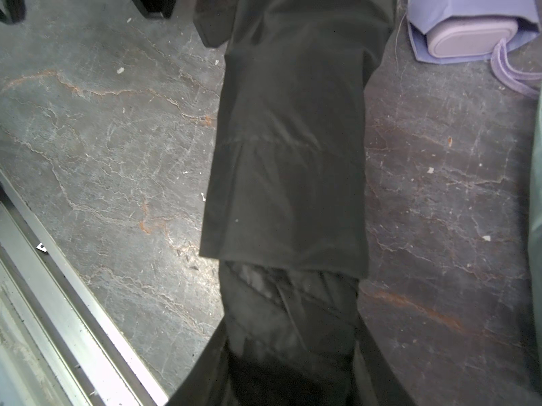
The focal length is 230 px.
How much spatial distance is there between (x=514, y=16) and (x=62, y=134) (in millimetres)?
388

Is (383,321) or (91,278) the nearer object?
(383,321)

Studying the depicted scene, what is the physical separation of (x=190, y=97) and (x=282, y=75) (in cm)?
16.4

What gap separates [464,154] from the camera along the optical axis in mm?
154

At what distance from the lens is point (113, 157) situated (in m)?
0.22

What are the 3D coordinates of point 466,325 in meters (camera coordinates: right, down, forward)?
(0.124, 0.072, 0.137)

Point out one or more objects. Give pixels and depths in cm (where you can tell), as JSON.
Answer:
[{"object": "black umbrella", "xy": [282, 291]}, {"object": "black sleeve", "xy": [289, 158], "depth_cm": 7.4}]

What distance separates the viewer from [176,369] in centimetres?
17.4

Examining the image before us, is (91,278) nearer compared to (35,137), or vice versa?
(91,278)

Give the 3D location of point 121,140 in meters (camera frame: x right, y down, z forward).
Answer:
(-0.142, -0.056, 0.226)

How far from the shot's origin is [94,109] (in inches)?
9.50

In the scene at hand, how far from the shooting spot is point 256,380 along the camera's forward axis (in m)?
0.07

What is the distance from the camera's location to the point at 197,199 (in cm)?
19.6

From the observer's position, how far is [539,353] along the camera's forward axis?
4.81 inches

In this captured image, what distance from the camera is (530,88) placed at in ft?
0.47

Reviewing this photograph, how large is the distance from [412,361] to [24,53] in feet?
1.58

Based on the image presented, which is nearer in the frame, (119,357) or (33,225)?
(119,357)
